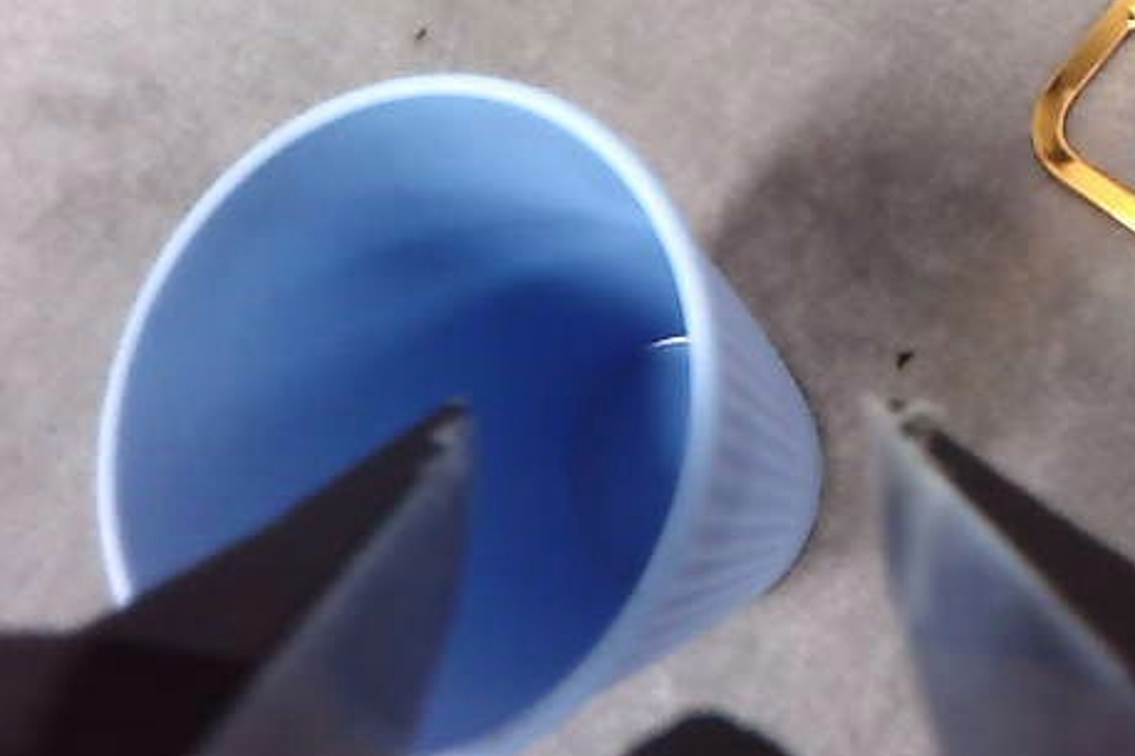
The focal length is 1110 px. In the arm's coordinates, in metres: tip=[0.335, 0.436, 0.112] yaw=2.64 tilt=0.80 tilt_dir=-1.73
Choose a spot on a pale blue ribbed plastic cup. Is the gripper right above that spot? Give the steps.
Pale blue ribbed plastic cup: pixel (442, 236)
Where the gripper would land: (763, 470)
Gap right in the image ≈ -0.047 m
Gap up in the image ≈ 0.036 m
Image right, in the arm's axes = (cos(yaw), sin(yaw)) = (cos(2.64), sin(2.64)) = (-0.877, 0.481)
Image up, in the arm's axes = (-sin(yaw), cos(yaw)) = (-0.481, -0.877)
Move = gap right · image right + gap up · image up = -0.047 · (-0.877, 0.481) + 0.036 · (-0.481, -0.877) = (0.024, -0.054) m
New position = tip + move = (0.335, 0.436) + (0.024, -0.054) = (0.359, 0.382) m
Distance to move = √(0.024² + (-0.054)²) = 0.059 m
Lined up (within 0.02 m)? 0.059 ≥ 0.02, so no
